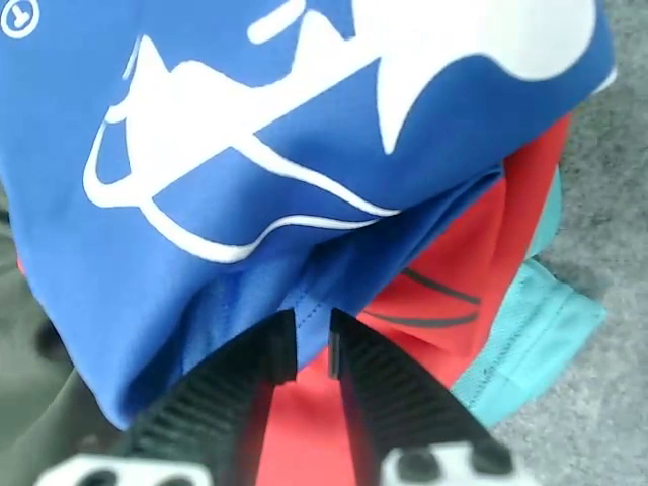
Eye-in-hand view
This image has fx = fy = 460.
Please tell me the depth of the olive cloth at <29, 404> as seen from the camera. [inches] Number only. 6.4
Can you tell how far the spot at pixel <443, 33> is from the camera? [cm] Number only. 7.9
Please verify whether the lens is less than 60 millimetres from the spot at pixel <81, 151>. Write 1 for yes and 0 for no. 0
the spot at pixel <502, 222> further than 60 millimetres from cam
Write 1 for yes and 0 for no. 1
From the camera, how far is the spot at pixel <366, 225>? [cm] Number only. 12.2
